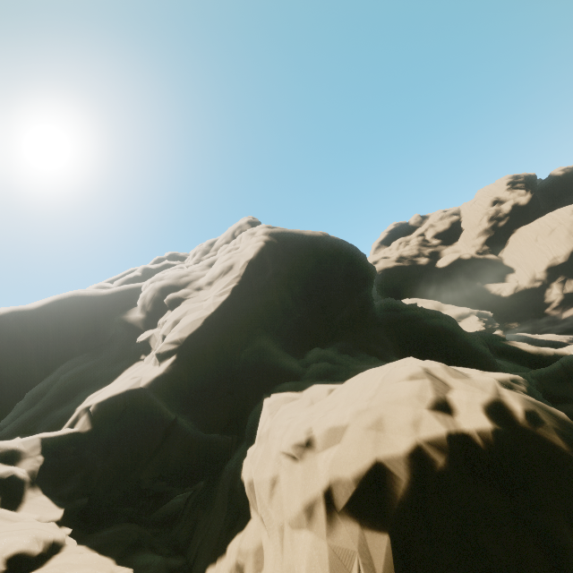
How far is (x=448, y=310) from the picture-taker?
71.6m

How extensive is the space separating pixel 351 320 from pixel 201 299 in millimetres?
10760

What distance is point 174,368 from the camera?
12.6 m

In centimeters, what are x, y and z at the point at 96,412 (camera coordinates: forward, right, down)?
(1264, -839, 555)

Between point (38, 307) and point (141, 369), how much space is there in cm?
1544

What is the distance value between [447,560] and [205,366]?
34.6 feet

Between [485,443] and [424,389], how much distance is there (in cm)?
179

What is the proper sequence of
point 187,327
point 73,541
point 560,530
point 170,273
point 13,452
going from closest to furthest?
point 560,530 → point 73,541 → point 13,452 → point 187,327 → point 170,273

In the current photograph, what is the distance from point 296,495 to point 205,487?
24.2 ft

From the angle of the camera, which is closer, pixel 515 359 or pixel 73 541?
pixel 73 541

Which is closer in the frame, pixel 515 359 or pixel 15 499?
pixel 15 499

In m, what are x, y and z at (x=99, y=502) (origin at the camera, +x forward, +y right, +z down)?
(10.21, -6.65, 7.71)

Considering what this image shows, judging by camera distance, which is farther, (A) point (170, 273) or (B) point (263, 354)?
(A) point (170, 273)

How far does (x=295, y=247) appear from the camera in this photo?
79.4 feet

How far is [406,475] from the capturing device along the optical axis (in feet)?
19.3

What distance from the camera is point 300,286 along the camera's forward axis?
20.8 metres

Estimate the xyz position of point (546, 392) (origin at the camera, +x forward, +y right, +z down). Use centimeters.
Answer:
(1617, 1468, 599)

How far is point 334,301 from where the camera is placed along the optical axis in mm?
20531

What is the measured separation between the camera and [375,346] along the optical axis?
1798 cm

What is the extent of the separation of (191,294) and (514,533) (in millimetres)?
19640

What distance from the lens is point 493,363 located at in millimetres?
17922

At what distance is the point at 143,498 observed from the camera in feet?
35.1

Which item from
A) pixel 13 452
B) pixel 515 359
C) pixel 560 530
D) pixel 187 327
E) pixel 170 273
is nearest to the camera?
pixel 560 530
